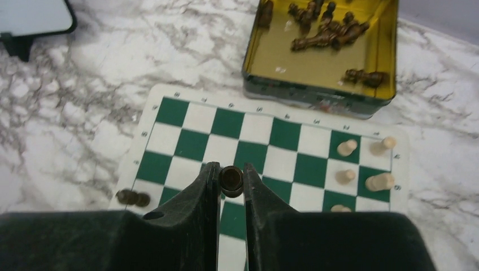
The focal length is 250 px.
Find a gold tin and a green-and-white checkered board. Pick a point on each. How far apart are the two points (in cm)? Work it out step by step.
Gold tin: at (300, 70), depth: about 33.0 cm
Green-and-white checkered board: at (201, 127), depth: about 31.1 cm
Offset across the image: about 15.0 cm
Depth offset = 33.0 - 31.1 = 1.9 cm
Total distance = sqrt(offset across the image^2 + depth offset^2) = sqrt(15.0^2 + 1.9^2) = 15.1 cm
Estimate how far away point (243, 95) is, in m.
0.324
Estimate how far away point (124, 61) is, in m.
0.346
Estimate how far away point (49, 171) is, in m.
0.301
